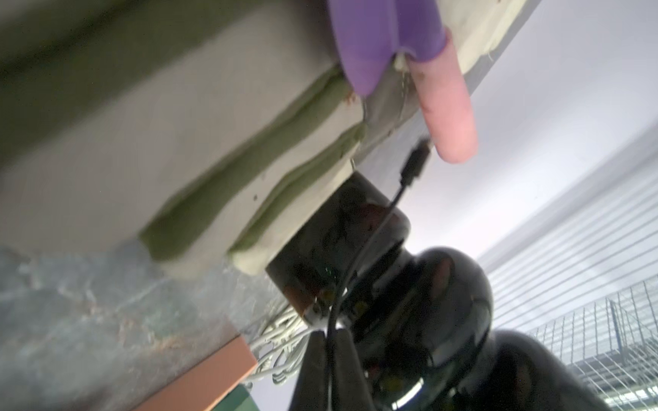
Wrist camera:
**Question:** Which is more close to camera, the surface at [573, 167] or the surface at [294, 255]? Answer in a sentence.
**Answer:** It's the surface at [294, 255].

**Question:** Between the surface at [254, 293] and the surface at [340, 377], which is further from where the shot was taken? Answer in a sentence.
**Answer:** It would be the surface at [254, 293].

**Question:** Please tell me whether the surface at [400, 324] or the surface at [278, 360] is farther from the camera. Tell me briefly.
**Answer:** Farther: the surface at [278, 360]

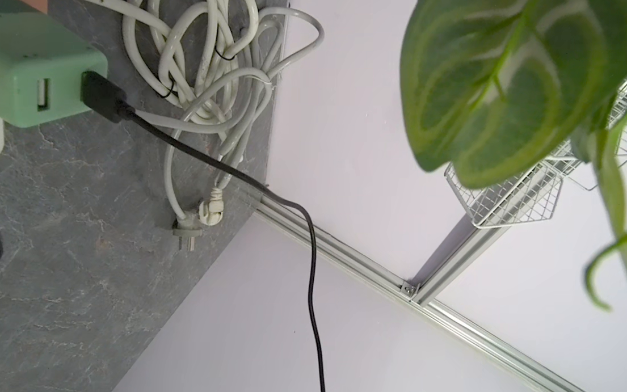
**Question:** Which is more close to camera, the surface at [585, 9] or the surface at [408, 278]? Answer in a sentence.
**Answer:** It's the surface at [585, 9].

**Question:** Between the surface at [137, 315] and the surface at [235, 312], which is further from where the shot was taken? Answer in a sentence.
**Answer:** It would be the surface at [235, 312].

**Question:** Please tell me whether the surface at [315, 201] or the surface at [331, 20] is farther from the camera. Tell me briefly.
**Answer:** Farther: the surface at [315, 201]

